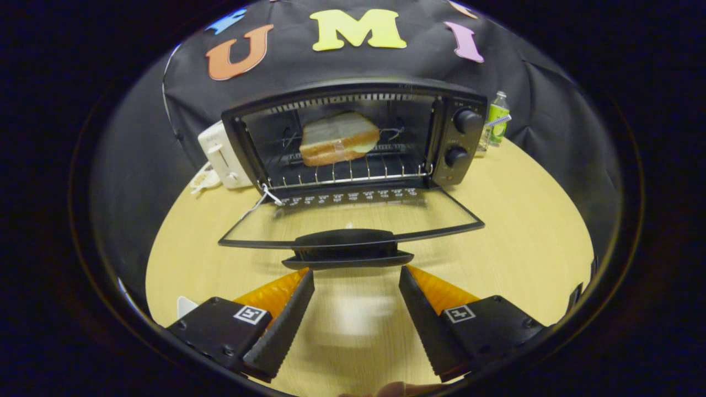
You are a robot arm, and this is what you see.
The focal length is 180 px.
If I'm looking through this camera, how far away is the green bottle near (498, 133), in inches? about 14.0 inches
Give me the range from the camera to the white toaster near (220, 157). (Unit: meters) about 0.254 meters
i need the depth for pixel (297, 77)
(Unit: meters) about 0.443 meters
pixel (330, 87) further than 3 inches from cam yep
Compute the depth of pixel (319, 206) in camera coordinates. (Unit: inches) about 11.4 inches
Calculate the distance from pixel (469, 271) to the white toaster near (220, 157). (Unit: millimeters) about 451 millimeters
